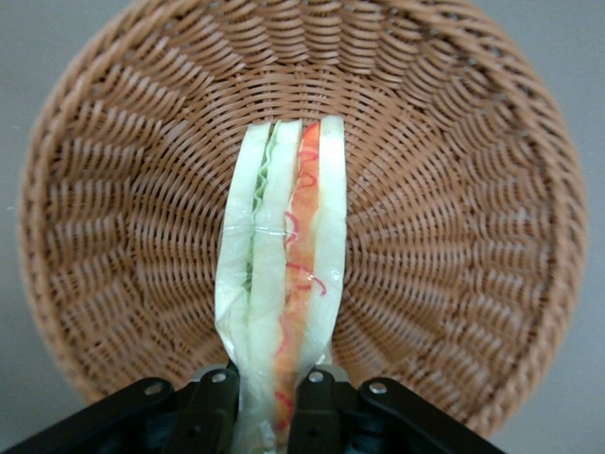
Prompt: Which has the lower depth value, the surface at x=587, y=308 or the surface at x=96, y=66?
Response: surface at x=96, y=66

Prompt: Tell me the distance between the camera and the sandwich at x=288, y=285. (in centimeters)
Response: 13.5

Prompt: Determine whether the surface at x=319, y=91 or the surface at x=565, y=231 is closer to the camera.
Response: surface at x=565, y=231

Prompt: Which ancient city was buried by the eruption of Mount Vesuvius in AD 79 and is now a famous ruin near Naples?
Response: The city was Pompeii.

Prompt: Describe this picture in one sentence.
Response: A black gripper holds a wrapped sandwich with white bread and green and orange fillings over a round brown wicker basket.

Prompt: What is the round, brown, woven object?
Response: A wicker basket

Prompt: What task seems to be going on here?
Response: The gripper seems to be picking up an item from a container or putting it in.

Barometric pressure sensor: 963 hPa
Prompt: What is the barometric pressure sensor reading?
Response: The barometric pressure sensor reads 963 hPa.

